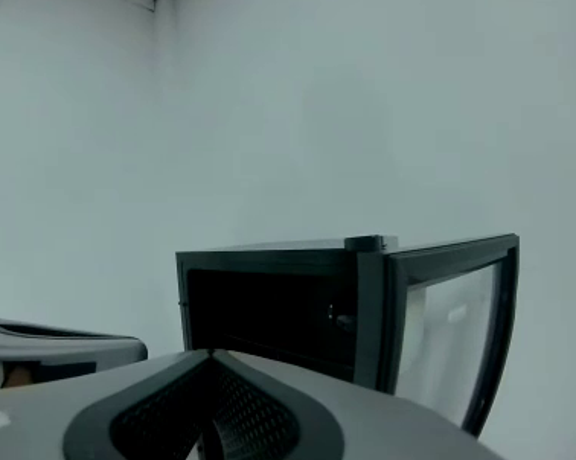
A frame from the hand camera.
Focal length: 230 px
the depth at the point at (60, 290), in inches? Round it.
22 in
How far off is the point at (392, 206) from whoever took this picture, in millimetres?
600 mm
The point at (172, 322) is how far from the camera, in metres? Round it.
0.98 m
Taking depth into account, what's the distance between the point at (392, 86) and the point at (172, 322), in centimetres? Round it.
125 cm
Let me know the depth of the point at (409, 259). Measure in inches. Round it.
9 in
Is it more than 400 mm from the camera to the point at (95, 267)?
yep
